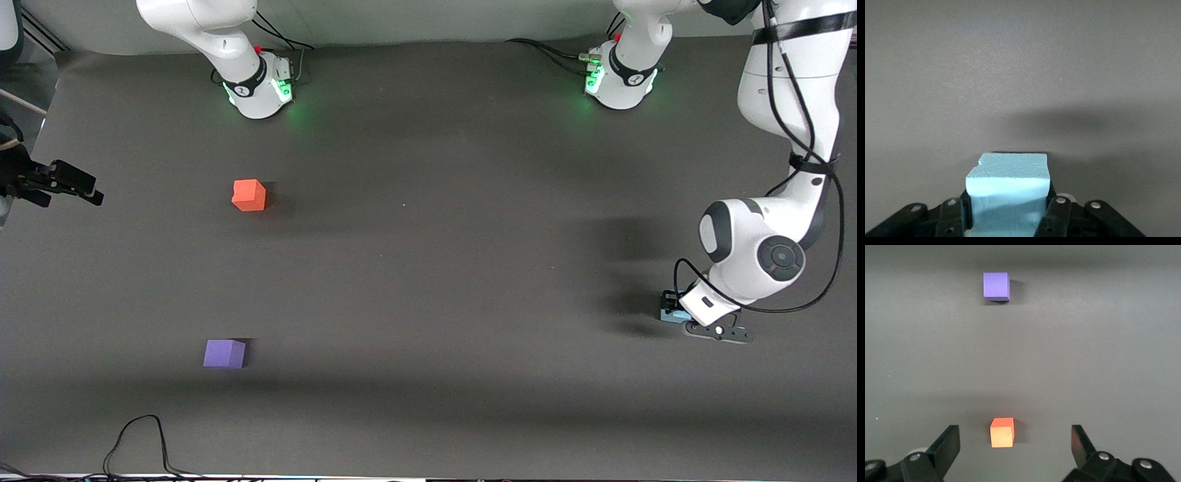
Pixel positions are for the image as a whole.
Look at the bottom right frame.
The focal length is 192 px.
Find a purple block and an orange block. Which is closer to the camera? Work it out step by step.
Purple block: at (996, 286), depth ≈ 48.5 cm
Orange block: at (1002, 432), depth ≈ 54.1 cm
Compare the depths: 48.5 < 54.1
Closer to the camera: purple block
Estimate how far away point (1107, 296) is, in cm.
53.4
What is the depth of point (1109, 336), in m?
0.549
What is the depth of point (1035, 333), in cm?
55.6
